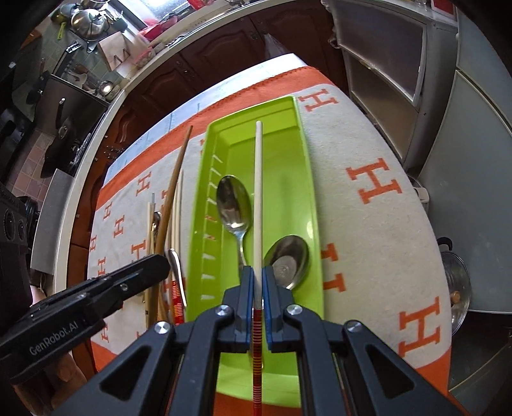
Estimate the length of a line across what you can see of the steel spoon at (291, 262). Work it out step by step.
Physical size ~ 4.0 cm
Edges: (276, 241), (302, 278)
Size in the image = sqrt((302 - 276)**2 + (278 - 241)**2) = 45 px
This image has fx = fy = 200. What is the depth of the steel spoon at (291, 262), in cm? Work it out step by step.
Depth = focal length * physical size / size in the image = 200 * 4.0 / 45 = 17.8 cm
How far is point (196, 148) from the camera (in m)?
0.301
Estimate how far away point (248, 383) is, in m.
0.131
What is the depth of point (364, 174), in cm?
17.4
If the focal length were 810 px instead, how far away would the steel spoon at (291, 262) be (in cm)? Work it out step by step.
Depth = focal length * physical size / size in the image = 810 * 4.0 / 45 = 72.0 cm
